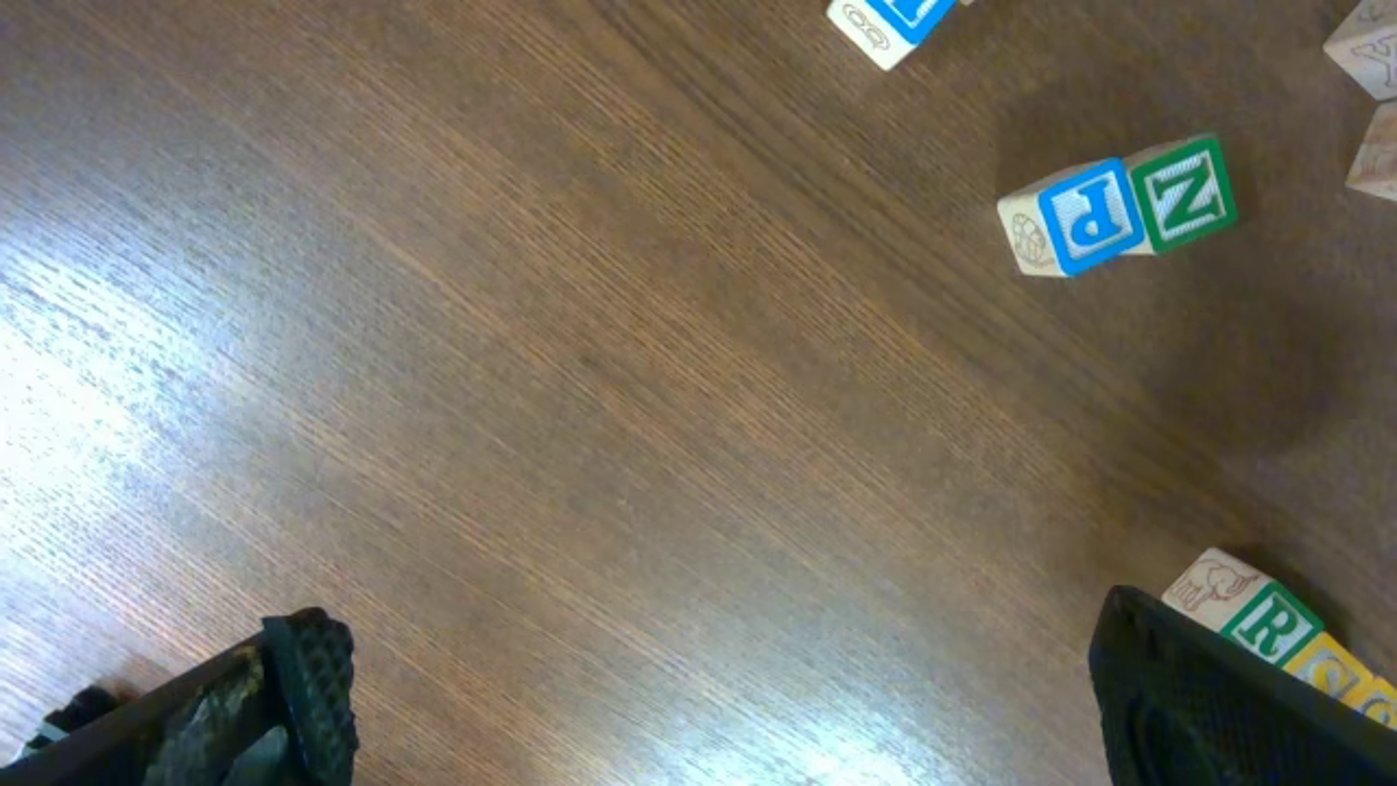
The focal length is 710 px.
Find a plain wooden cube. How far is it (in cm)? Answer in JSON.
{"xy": [1360, 46], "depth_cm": 24.4}
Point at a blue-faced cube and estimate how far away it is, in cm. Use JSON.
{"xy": [1070, 219], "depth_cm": 22.9}
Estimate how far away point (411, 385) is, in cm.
26.4
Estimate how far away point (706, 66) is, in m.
0.247
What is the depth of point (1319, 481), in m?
0.282
